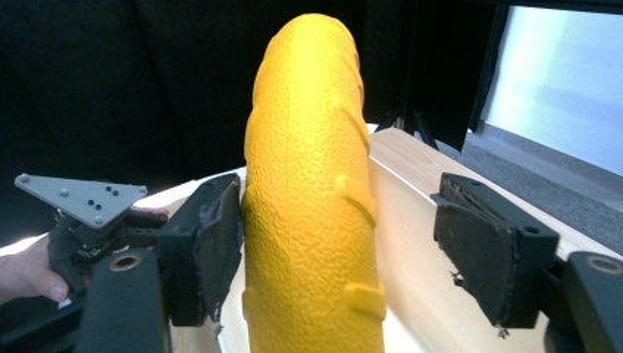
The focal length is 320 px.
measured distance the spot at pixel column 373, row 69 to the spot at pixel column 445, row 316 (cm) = 133
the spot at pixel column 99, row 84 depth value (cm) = 105
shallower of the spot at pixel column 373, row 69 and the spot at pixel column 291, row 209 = spot at pixel column 291, row 209
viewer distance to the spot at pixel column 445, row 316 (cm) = 30
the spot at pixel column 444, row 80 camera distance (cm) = 133
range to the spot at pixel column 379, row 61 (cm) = 145
